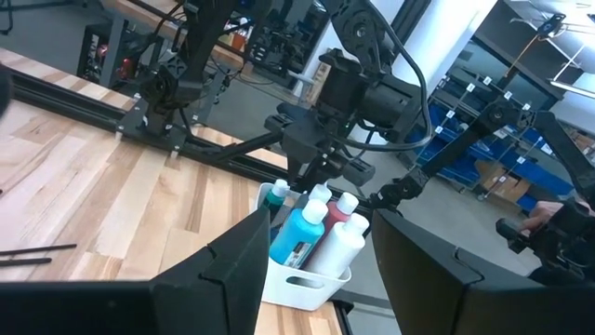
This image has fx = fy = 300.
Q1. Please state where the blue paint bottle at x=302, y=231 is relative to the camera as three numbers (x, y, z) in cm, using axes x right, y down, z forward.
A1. [0.4, 7.6, 37.9]

